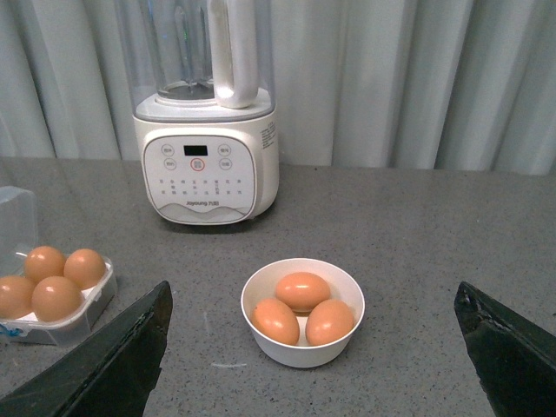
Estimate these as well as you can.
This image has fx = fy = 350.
The egg @ (273, 317) is the target. How far do I shift sideways and vertically to align in cm? Roughly is fine.

Left by 1 centimeter, then down by 17 centimeters.

Along the approach vector, what's the offset from the TCP to the box @ (20, 247) in cm? Roughly is fine.

26 centimeters.

Is moving up or moving down in the wrist cam view what aims the gripper at the white bowl @ (301, 355)?

Down.

